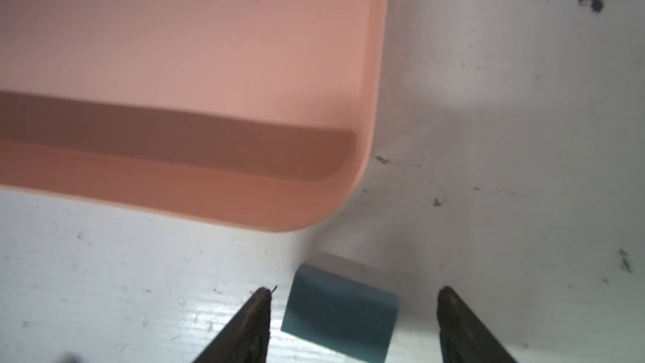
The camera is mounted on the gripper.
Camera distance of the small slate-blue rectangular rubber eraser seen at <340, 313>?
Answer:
~10.1 centimeters.
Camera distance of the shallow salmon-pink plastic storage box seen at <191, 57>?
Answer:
~11.2 centimeters.
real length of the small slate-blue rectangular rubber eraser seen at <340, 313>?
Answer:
~4.4 centimeters.
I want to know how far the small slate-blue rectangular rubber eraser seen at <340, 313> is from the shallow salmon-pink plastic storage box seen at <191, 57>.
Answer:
~12.2 centimeters.
